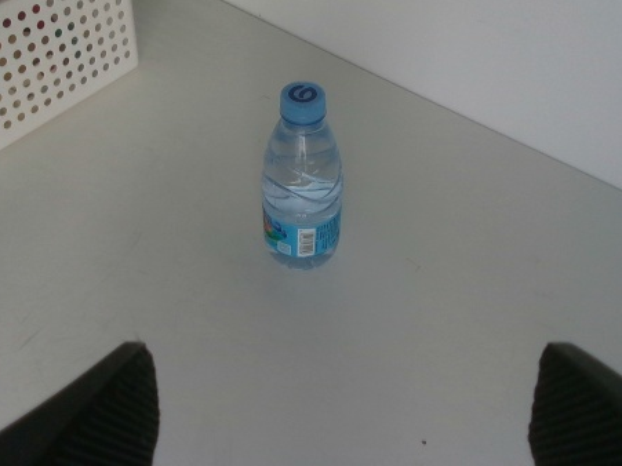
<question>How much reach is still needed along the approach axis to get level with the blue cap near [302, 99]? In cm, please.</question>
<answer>32.4</answer>
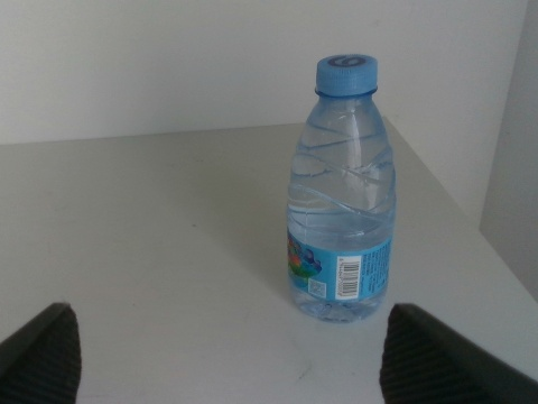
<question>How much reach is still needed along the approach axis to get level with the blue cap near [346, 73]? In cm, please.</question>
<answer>17.0</answer>
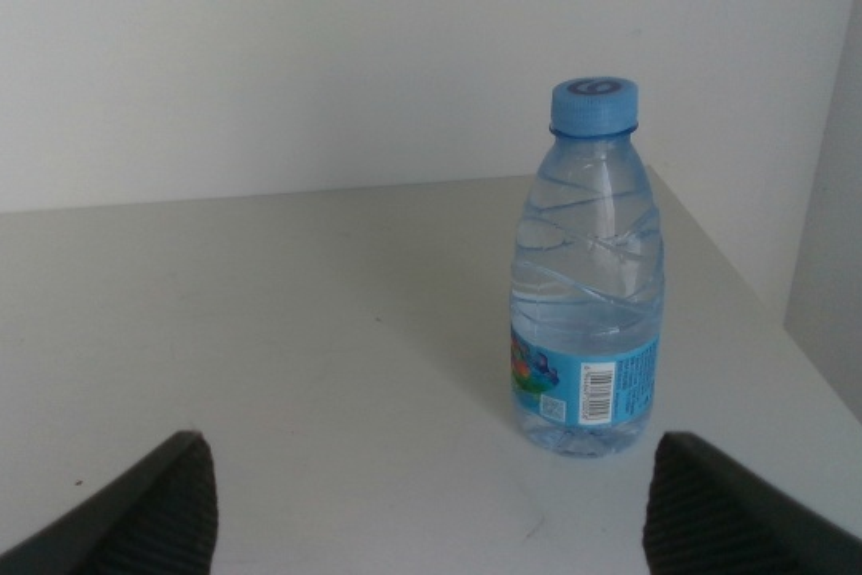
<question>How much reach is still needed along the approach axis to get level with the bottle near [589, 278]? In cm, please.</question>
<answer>17.9</answer>
